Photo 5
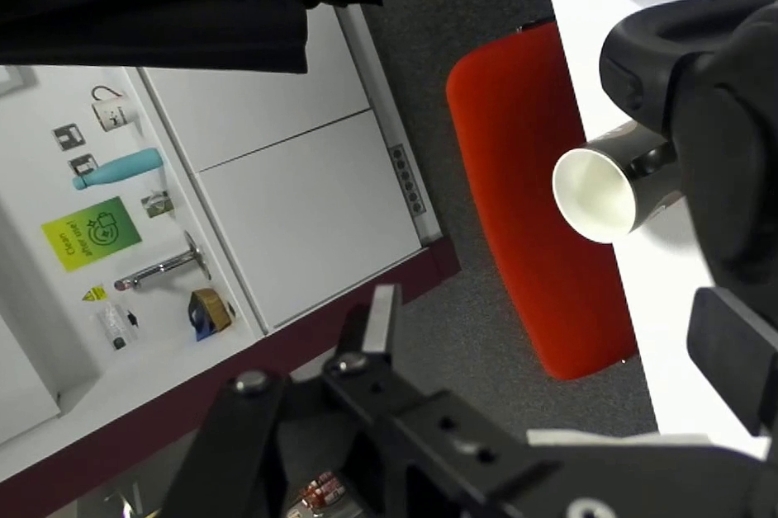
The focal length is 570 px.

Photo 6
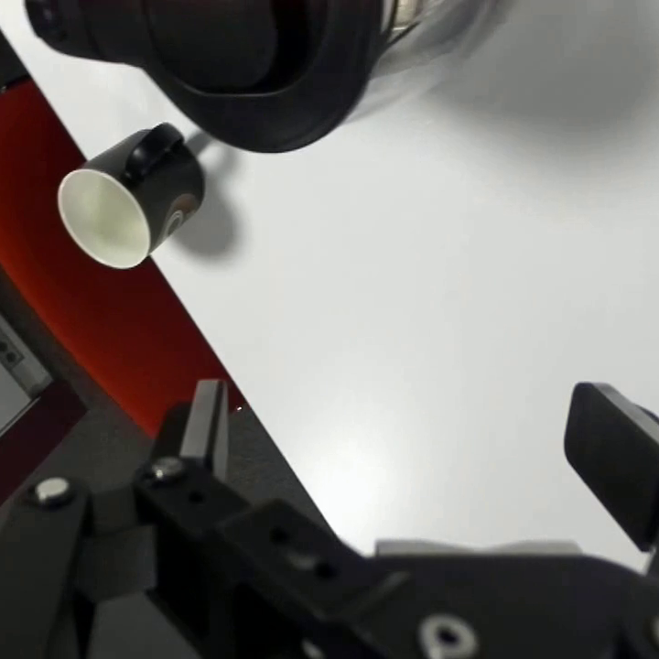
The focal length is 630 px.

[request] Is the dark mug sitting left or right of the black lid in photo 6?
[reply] left
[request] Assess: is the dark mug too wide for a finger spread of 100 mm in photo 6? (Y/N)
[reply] N
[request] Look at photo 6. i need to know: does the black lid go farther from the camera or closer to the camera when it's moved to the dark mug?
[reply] farther
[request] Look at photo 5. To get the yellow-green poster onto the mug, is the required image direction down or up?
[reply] up
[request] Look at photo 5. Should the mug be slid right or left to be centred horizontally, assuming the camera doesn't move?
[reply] right
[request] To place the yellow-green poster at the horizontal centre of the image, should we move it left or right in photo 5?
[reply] right
